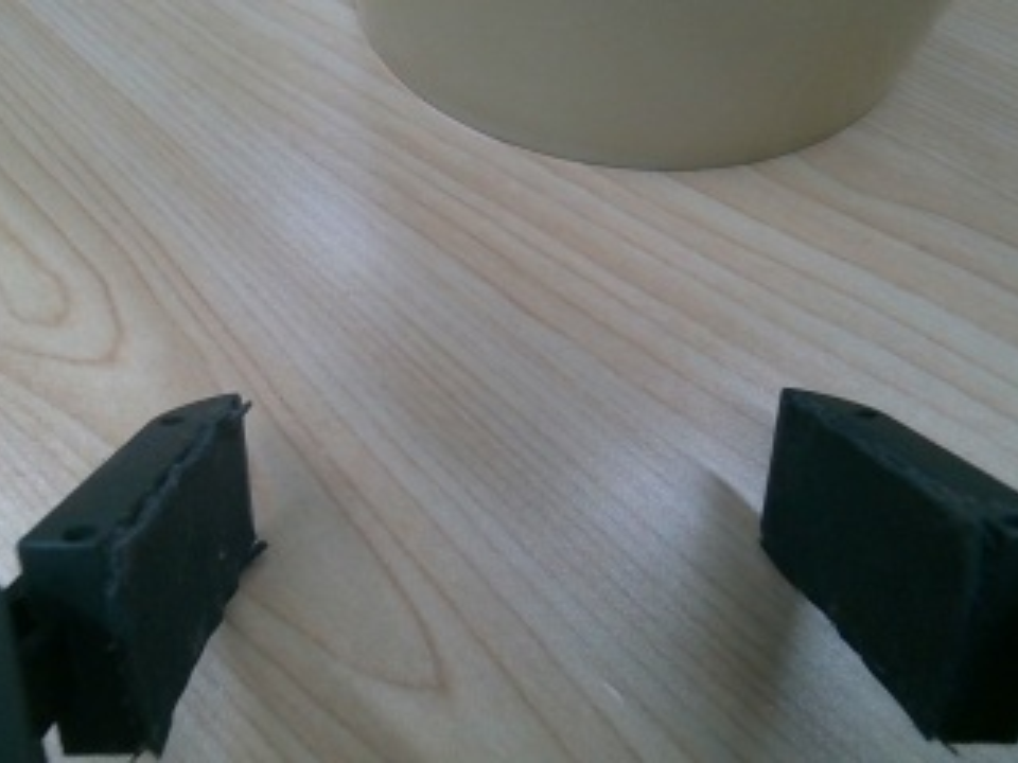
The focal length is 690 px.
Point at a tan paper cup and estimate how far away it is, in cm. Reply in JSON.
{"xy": [631, 84], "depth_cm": 12.2}
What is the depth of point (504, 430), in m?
0.111
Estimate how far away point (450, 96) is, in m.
0.143
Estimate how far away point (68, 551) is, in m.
0.054
